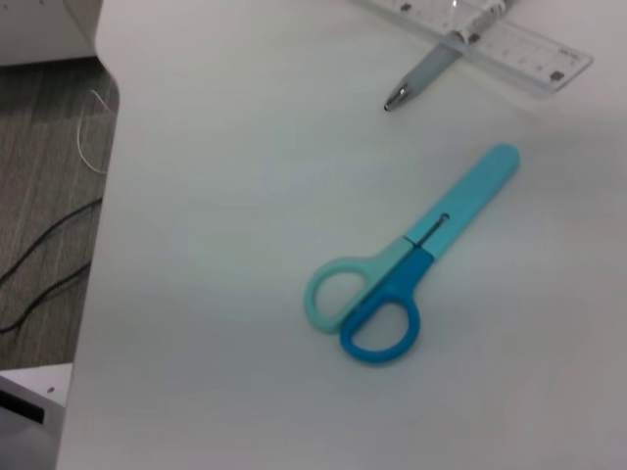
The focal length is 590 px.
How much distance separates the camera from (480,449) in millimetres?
216

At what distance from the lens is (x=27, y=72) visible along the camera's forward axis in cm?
122.5

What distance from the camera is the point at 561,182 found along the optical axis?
266 mm

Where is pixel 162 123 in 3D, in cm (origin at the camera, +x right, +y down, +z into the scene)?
(-8.7, -6.2, 33.0)

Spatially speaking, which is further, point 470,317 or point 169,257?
point 169,257

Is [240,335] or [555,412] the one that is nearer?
[555,412]

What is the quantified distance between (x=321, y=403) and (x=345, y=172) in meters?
0.113

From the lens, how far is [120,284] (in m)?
0.280

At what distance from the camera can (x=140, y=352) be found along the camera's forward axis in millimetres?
260

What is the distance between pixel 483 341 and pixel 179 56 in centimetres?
24.2

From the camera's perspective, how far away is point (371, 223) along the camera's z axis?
0.896 ft

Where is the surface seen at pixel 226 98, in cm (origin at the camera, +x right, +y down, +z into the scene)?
(-5.2, -7.7, 33.1)

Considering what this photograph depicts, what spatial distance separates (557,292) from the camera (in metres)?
0.241

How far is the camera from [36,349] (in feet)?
2.922

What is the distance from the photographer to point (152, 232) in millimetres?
292

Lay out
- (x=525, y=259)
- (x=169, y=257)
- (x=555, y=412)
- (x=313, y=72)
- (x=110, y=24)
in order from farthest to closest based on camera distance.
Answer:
(x=110, y=24), (x=313, y=72), (x=169, y=257), (x=525, y=259), (x=555, y=412)

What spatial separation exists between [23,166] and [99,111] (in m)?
0.170

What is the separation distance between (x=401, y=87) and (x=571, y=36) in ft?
0.305

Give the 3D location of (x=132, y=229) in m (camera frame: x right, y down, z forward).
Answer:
(-0.093, -0.003, 0.295)

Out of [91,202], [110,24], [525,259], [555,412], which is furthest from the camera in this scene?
[91,202]

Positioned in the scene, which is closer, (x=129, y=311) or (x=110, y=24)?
(x=129, y=311)

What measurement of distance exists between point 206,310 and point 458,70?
0.583 ft

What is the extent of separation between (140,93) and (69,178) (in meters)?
0.785
